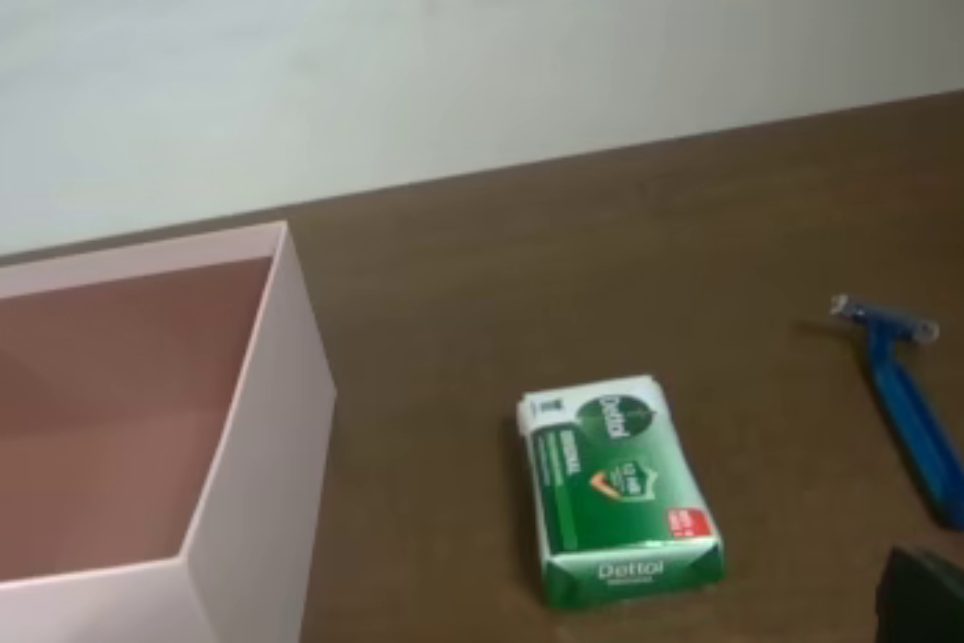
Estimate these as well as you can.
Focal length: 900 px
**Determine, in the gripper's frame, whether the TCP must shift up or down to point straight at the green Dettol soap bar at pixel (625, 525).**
Down.

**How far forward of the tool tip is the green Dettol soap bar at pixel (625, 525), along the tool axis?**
About 6.2 in.

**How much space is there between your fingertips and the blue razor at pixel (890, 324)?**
About 13.7 in.

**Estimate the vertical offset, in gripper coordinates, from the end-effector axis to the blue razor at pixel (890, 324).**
Down by 4.0 in.

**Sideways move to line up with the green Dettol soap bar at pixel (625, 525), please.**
Right by 2.8 in.

